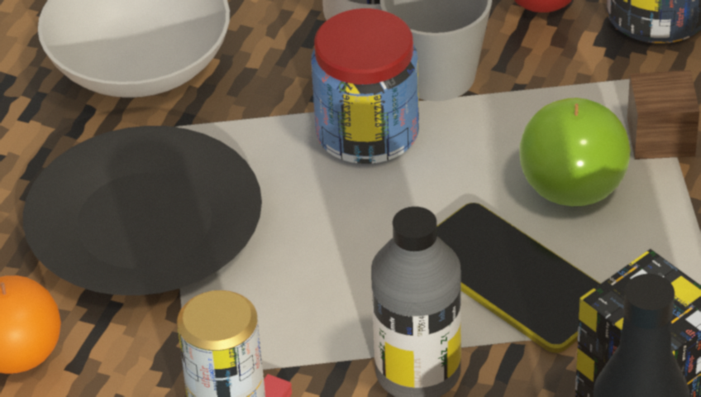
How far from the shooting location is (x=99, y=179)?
1805 millimetres

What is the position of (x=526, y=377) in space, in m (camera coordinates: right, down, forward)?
(0.126, 0.127, 1.656)

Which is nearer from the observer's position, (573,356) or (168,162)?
(573,356)

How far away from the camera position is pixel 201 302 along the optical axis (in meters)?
1.54

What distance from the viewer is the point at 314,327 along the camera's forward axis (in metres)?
1.70

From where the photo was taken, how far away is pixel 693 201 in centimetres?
177.4

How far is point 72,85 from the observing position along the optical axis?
1.89 meters

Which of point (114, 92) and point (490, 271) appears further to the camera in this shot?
point (114, 92)

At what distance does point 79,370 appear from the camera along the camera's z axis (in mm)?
1676

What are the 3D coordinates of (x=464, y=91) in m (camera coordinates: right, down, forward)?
(0.091, -0.086, 1.867)

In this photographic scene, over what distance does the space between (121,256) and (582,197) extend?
1.143 ft

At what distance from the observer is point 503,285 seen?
67.23 inches

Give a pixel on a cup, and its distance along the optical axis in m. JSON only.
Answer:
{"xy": [444, 50], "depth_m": 1.813}

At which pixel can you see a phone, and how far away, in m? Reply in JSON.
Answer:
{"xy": [517, 276], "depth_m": 1.714}

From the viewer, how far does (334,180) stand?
1.80 metres

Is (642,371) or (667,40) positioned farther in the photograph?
(667,40)

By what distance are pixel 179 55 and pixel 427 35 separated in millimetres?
229

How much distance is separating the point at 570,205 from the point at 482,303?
0.11 metres

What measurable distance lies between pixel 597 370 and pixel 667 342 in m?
0.17
